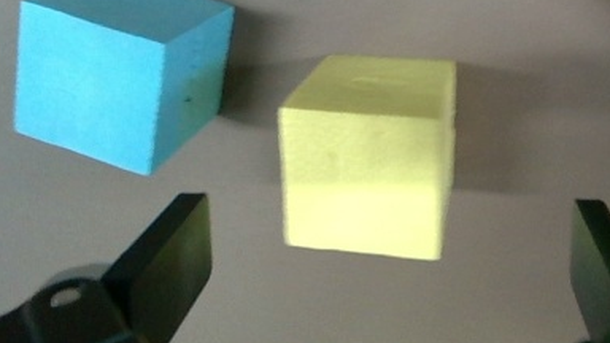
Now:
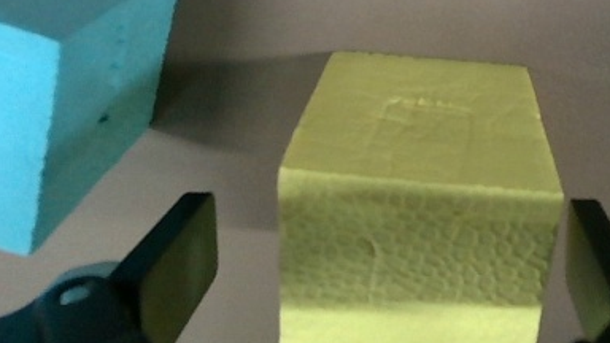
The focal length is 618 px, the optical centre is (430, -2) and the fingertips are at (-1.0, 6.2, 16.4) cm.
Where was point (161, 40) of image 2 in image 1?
[222, 50]
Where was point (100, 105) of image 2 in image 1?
[187, 88]
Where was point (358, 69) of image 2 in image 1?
[341, 63]
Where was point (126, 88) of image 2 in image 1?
[202, 79]
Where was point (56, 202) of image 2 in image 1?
[163, 143]
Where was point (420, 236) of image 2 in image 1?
[362, 147]
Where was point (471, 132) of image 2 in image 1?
[401, 93]
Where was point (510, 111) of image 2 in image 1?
[430, 83]
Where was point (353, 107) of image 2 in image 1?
[332, 81]
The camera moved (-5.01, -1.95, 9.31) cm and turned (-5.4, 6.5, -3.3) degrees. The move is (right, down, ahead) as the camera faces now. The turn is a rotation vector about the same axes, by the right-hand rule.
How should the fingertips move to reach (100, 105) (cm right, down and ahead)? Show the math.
Same point in image 1: (187, 88)
Lens distortion: small
With the camera's turn undone = (187, 88) rotated by (5.4, -6.5, 3.3) degrees = (101, 16)
Parallax in y = 16 - 105 = -89 px
Pixels from centre = 16 - (-2) = 18 px
Depth = (focal length · move down - pixels from centre · move ahead) / parallax = (618 · (-1.95) - 18 · 9.31) / (-89) = (-1205.1 - 167.58) / (-89) = -1372.68 / (-89) = 15.4 cm
Right of the camera = (x - centre x) · depth / focal length = (100 - 430) · 15.4 / 618 = -8.2 cm
Down from the camera = (y - centre y) · depth / focal length = (105 - (-2)) · 15.4 / 618 = 2.7 cm
From the fingertips = (right, down, depth) - fingertips = (-8.2, 2.7, 15.4) - (-1.0, 6.2, 16.4) = (-7.2, -3.5, -1.0) cm
Between the fingers? no
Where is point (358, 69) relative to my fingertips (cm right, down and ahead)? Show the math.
Same point in image 1: (341, 63)
Lens distortion: small
With the camera's turn undone = (341, 63) rotated by (5.4, -6.5, 3.3) degrees = (267, -2)
Parallax in x = 267 - 358 = -91 px
Pixels from centre = 267 - 430 = -163 px
Depth = (focal length · move right - pixels from centre · move ahead) / parallax = (618 · (-5.01) - (-163) · 9.31) / (-91) = (-3096.18 - (-1517.53)) / (-91) = -1578.65 / (-91) = 17.3 cm
Right of the camera = (x - centre x) · depth / focal length = (358 - 430) · 17.3 / 618 = -2.0 cm
Down from the camera = (y - centre y) · depth / focal length = (69 - (-2)) · 17.3 / 618 = 2.0 cm
From the fingertips = (right, down, depth) - fingertips = (-2.0, 2.0, 17.3) - (-1.0, 6.2, 16.4) = (-1.0, -4.2, 0.9) cm
Between the fingers? no
